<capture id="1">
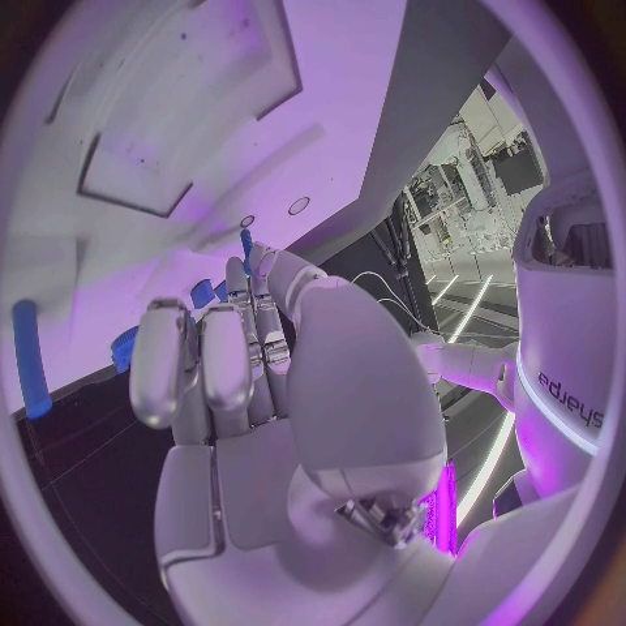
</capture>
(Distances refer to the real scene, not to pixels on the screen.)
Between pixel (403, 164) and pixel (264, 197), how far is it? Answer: About 0.217 m.
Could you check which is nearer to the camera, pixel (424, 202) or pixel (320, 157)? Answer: Pixel (320, 157).
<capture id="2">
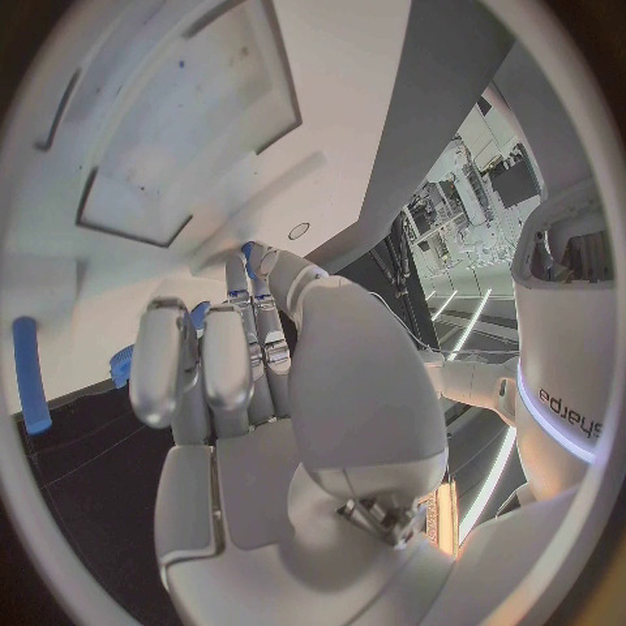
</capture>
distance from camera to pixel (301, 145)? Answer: About 0.074 m.
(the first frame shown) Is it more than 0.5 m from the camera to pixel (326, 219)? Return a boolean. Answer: False
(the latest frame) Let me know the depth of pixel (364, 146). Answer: About 0.098 m.
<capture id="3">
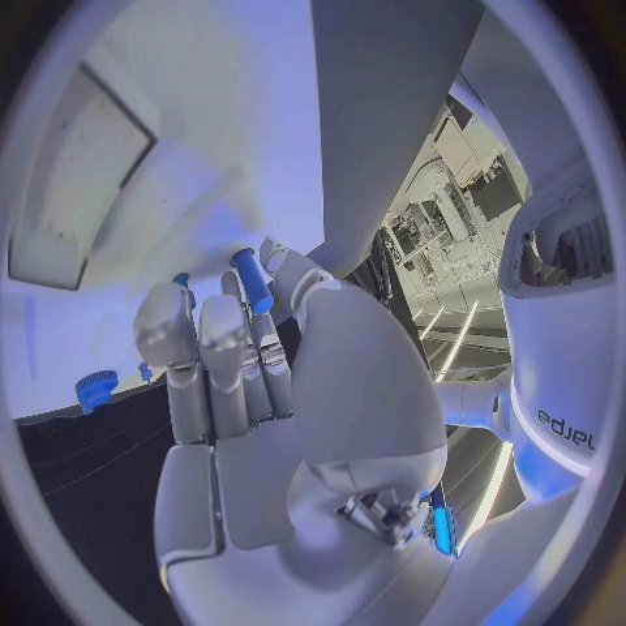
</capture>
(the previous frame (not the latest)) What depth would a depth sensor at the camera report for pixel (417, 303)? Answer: About 1.267 m.
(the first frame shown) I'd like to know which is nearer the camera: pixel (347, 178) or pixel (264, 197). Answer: Pixel (264, 197).
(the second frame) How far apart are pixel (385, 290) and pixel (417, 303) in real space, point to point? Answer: About 0.852 m.
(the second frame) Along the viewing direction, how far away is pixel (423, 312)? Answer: About 1.263 m.
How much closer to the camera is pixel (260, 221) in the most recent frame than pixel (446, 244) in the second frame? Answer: 2.583 m.
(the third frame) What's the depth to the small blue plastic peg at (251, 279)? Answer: About 0.119 m.
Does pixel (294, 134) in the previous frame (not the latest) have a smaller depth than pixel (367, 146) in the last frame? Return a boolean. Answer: True
